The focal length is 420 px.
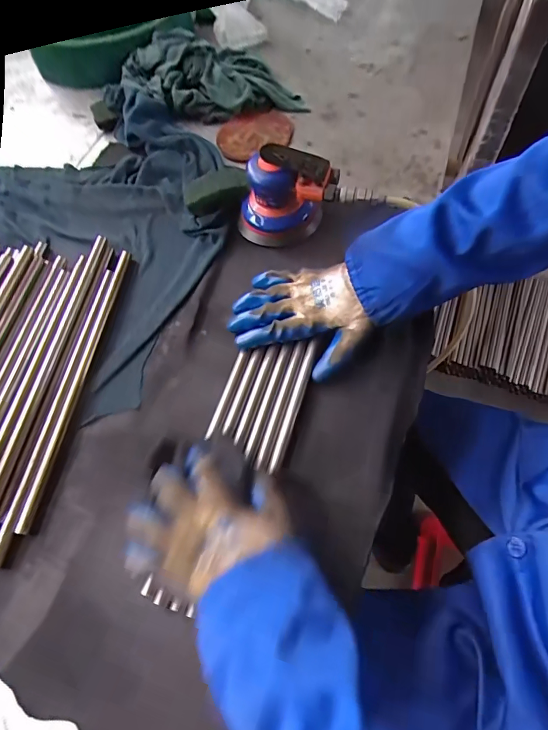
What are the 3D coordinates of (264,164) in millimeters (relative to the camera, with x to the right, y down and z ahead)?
(-11, -236, 490)

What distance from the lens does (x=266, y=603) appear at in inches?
10.92

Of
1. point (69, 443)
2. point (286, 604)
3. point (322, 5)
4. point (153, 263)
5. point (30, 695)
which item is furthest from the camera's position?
point (322, 5)

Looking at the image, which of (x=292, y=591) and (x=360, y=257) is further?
(x=360, y=257)

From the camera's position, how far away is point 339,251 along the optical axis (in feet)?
1.762

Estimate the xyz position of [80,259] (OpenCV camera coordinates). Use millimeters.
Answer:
(-251, -138, 543)

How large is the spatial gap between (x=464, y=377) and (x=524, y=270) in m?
0.723

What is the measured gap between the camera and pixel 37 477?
0.420m

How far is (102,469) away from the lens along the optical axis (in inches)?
16.80

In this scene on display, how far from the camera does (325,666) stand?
0.810 ft

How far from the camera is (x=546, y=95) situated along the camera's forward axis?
53.2cm

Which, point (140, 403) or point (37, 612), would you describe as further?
point (140, 403)

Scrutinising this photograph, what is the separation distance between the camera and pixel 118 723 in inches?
12.90

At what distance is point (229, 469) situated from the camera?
0.362 meters

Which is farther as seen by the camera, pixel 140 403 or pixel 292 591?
pixel 140 403

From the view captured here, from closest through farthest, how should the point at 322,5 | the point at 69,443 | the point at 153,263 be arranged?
the point at 69,443
the point at 153,263
the point at 322,5

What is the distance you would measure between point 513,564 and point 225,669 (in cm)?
29.6

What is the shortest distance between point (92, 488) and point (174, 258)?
0.301 meters

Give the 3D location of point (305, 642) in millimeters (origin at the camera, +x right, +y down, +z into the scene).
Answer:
(19, 172, 258)

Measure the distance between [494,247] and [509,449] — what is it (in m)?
0.286

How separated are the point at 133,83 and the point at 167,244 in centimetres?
35.6

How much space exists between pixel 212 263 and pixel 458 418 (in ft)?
1.358

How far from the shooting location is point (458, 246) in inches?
14.66
